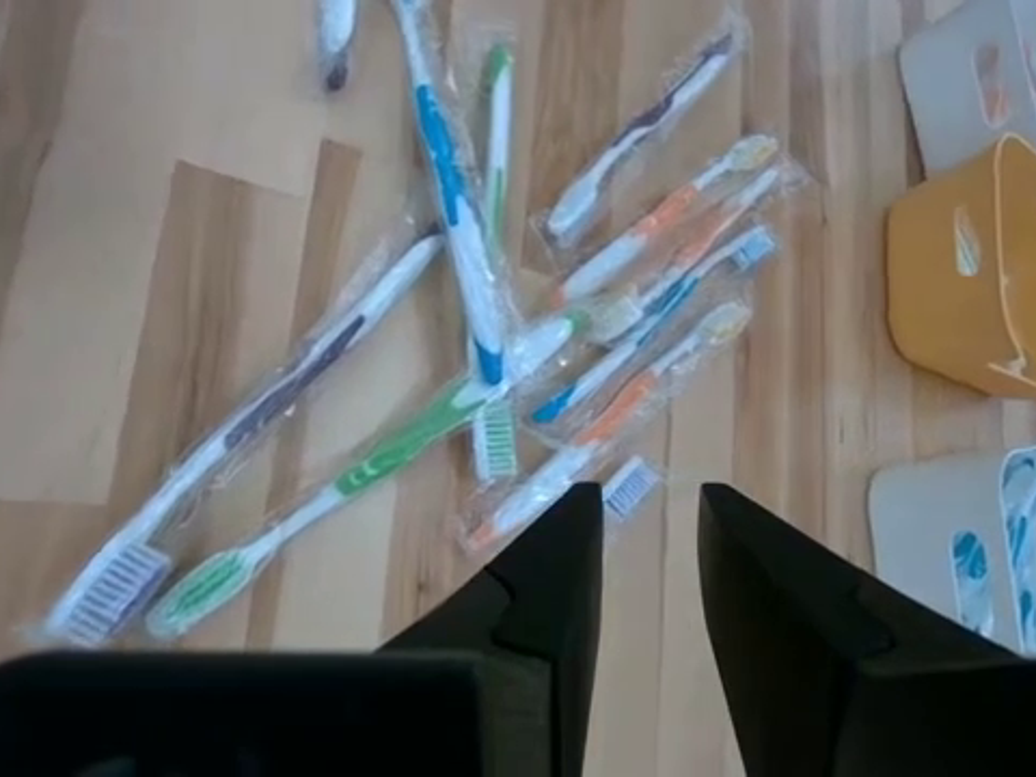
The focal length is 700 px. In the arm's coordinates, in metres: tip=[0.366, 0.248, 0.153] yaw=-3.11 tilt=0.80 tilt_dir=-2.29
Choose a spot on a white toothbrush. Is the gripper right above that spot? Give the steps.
White toothbrush: at (581, 197)
Where the gripper would land: (344, 518)
Error right in the picture ≈ 0.089 m
Error up in the picture ≈ 0.138 m
Picture right, in the arm's axes = (cos(yaw), sin(yaw)) = (cos(-3.11), sin(-3.11)) = (-1.000, -0.032)
Picture up, in the arm's axes = (-sin(yaw), cos(yaw)) = (0.032, -1.000)
Move = error right × picture right + error up × picture up = 0.089 × (-1.000, -0.032) + 0.138 × (0.032, -1.000) = (-0.085, -0.141) m
Goal = tip + move = (0.366, 0.248) + (-0.085, -0.141) = (0.281, 0.107) m
Length of the move = √((-0.085)² + (-0.141)²) = 0.165 m
Lined up (within 0.02 m)? 0.165 ≥ 0.02, so no
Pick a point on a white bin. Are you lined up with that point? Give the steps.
White bin: at (937, 503)
Where the gripper would land: (344, 518)
Error right in the picture ≈ 0.314 m
Error up in the picture ≈ 0.010 m
Picture right, in the arm's axes = (cos(yaw), sin(yaw)) = (cos(-3.11), sin(-3.11)) = (-1.000, -0.032)
Picture up, in the arm's axes = (-sin(yaw), cos(yaw)) = (0.032, -1.000)
Move = error right × picture right + error up × picture up = 0.314 × (-1.000, -0.032) + 0.010 × (0.032, -1.000) = (-0.314, -0.020) m
Goal = tip + move = (0.366, 0.248) + (-0.314, -0.020) = (0.052, 0.228) m
Length of the move = √((-0.314)² + (-0.020)²) = 0.315 m
Lined up (within 0.02 m)? 0.315 ≥ 0.02, so no
